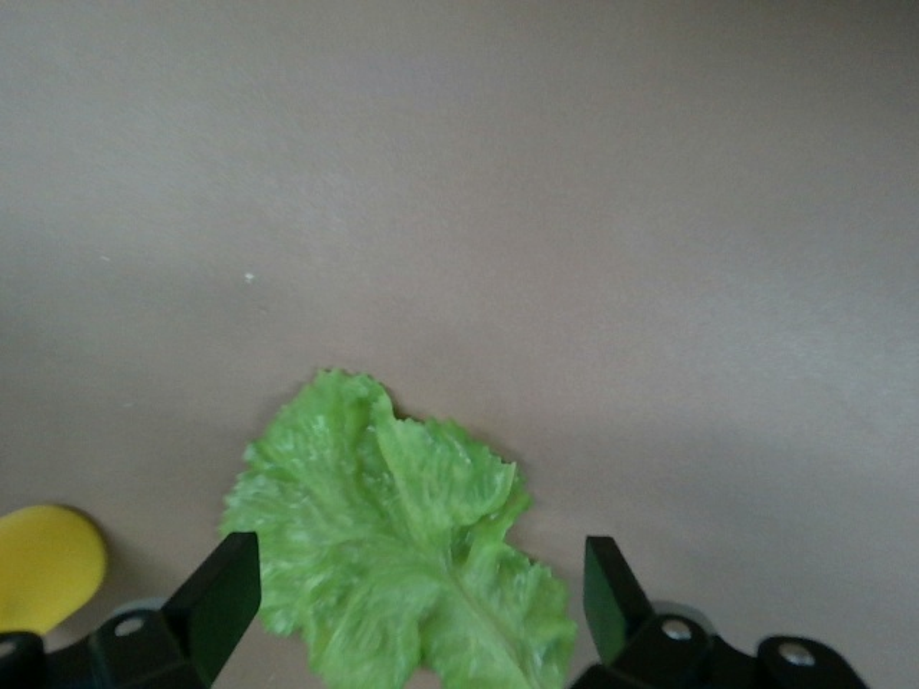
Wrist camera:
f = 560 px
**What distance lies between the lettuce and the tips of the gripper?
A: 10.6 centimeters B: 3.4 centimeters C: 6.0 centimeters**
C: 6.0 centimeters

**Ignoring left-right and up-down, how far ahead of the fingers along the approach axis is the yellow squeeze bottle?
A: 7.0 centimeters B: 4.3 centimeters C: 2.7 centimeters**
B: 4.3 centimeters

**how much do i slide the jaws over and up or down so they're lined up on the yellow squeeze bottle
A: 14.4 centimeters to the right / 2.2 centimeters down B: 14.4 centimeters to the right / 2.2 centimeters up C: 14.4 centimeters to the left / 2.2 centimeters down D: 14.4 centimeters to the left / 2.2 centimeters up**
C: 14.4 centimeters to the left / 2.2 centimeters down

